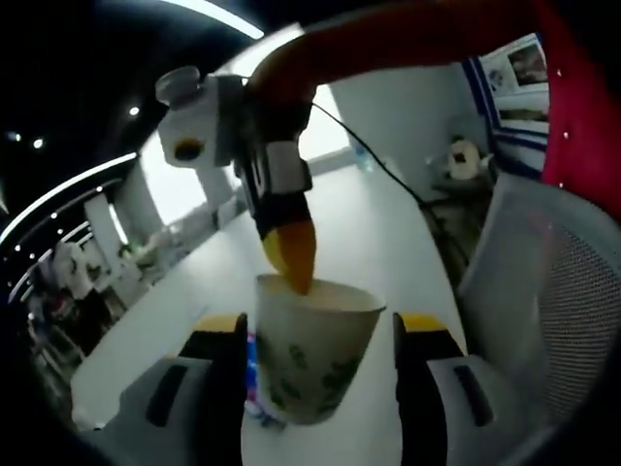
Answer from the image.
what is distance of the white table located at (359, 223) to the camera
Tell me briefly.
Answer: Approximately 627mm.
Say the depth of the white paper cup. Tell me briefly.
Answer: Looks like 75mm.
